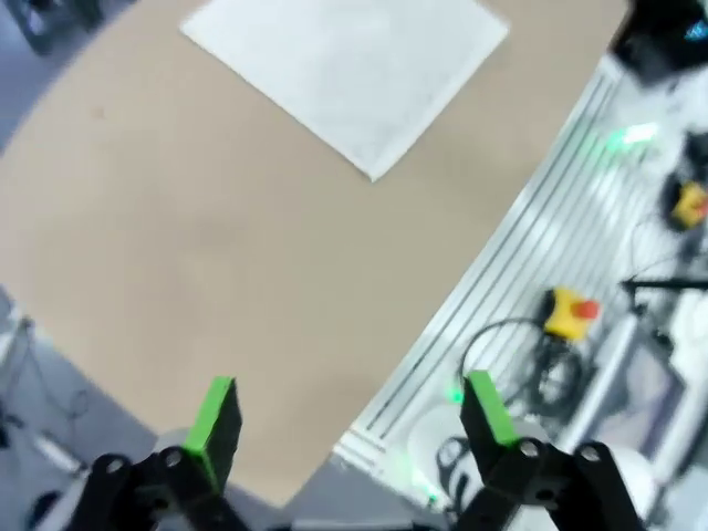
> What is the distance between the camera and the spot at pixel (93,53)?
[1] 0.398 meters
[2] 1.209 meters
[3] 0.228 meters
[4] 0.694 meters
1
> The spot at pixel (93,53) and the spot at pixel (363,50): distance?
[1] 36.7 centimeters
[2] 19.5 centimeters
1
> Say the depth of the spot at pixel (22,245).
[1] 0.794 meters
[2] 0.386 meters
2
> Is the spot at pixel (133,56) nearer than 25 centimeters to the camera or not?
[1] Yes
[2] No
2
